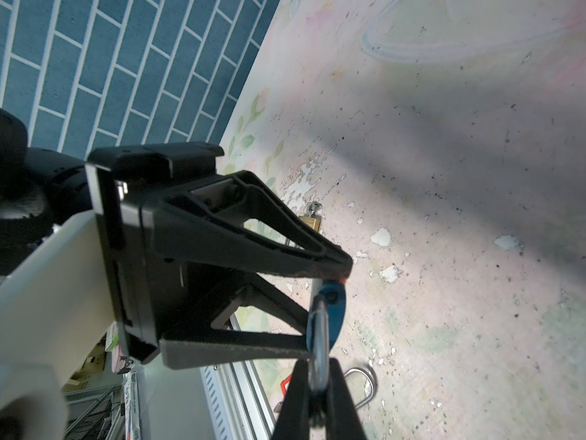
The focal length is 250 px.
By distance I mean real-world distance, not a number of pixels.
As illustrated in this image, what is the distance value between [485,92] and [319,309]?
23.0 centimetres

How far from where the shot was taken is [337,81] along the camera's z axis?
343 mm

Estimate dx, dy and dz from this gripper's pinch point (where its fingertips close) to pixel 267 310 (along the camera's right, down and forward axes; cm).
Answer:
(-2.2, -0.3, 5.8)

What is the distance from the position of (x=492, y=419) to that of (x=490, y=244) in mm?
114

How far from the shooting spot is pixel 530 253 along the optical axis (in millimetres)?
157

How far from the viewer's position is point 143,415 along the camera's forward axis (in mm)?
621

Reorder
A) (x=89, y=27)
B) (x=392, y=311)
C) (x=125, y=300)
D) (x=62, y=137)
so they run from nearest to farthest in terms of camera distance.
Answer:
(x=125, y=300), (x=392, y=311), (x=89, y=27), (x=62, y=137)

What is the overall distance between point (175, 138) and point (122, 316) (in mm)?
588

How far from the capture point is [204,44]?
1.846 ft

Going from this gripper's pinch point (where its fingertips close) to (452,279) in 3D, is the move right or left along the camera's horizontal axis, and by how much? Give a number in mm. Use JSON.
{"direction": "right", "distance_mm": 123}

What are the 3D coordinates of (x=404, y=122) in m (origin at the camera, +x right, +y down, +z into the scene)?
(0.118, -0.094, 0.252)

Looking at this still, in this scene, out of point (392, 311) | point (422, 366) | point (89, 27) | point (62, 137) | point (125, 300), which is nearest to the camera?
point (125, 300)

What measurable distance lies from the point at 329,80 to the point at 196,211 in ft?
1.07

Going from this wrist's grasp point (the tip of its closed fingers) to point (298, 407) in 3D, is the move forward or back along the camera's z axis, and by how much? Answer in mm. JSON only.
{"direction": "back", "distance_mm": 24}

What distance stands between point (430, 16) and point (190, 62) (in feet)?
1.61

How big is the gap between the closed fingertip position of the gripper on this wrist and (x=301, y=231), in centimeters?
5.6

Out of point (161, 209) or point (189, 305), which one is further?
point (189, 305)

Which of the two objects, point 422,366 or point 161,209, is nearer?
point 161,209

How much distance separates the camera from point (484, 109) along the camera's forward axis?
0.650 ft

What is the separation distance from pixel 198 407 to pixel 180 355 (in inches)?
16.61

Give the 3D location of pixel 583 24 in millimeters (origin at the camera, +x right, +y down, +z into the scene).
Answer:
(205, -130, 162)

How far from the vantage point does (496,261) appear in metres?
0.17

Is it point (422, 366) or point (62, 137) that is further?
point (62, 137)

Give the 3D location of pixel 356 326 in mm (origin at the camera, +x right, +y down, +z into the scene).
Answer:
(66, 102, 245)

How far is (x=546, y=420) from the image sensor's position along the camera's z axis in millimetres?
134

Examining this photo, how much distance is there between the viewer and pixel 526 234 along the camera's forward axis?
0.527 ft

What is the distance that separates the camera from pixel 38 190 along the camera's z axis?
14.3 cm
